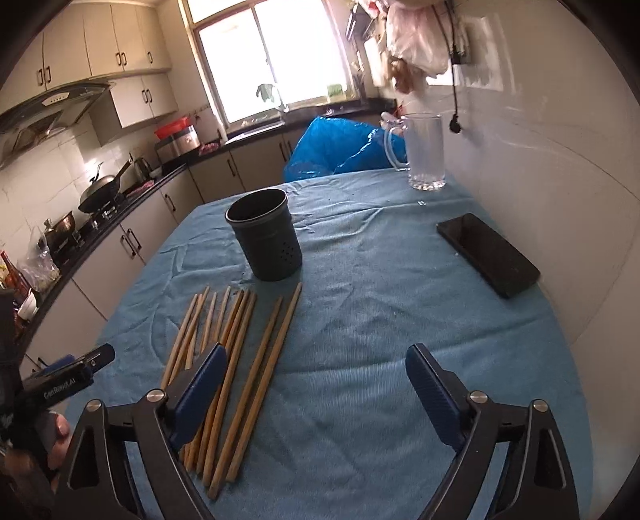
what length is the dark holder @ column 267, row 217
Roughly is fine.

About 13 centimetres.

The black phone @ column 501, row 264 is how far from the dark holder @ column 267, row 217? Roughly is fine.

About 29 centimetres.

Am I right that the dark holder @ column 267, row 217 is wider than 4 centimetres? Reply YES or NO.

YES.

Which has the larger distance to the camera, the blue plastic bag or the dark holder @ column 267, row 217?

The blue plastic bag.

How far does the camera sit from the black phone? Roughly is fine.

About 24 centimetres.

